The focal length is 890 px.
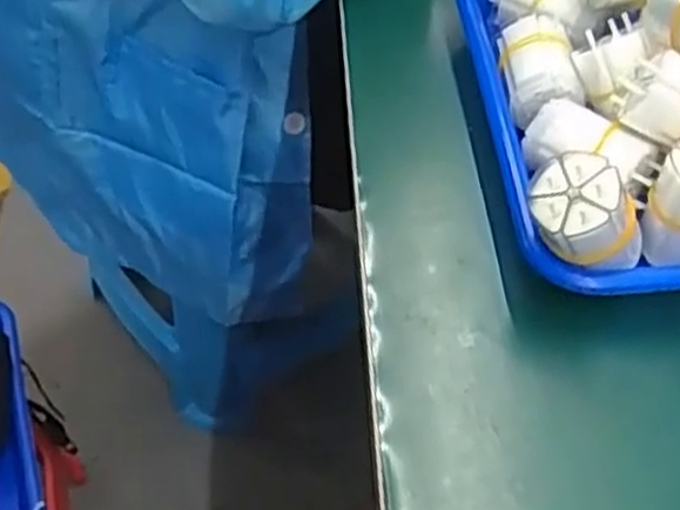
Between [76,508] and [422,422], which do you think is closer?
[422,422]

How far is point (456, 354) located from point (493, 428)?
39 millimetres

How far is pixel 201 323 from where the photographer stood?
1115mm

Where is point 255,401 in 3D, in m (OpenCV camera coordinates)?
(-0.109, 0.189, 1.158)

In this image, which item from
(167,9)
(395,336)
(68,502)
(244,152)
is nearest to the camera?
(395,336)

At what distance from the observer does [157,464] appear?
3.748 feet

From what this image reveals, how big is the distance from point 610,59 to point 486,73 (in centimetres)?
6.2

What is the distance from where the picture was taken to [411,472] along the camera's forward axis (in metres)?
0.358

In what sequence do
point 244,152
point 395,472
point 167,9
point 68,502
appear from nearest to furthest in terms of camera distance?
point 395,472
point 167,9
point 244,152
point 68,502

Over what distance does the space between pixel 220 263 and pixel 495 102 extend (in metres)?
0.450

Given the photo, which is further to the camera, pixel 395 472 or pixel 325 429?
pixel 325 429

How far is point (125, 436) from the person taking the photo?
116.4 cm

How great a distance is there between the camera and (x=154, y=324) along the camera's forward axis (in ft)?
3.730

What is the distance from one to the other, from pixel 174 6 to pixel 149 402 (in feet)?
2.051

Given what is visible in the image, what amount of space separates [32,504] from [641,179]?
51.9 centimetres

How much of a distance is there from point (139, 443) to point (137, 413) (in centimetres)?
4.1

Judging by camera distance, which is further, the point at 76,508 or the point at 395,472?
the point at 76,508

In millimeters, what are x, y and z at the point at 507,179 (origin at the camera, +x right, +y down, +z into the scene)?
(82, -37, 434)

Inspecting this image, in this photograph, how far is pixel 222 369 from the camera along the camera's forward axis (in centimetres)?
113.1

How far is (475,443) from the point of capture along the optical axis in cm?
36.6

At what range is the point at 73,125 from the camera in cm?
82.5

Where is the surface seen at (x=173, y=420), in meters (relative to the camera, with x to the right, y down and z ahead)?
(-0.217, 0.215, 1.165)

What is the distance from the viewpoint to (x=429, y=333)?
40.2cm
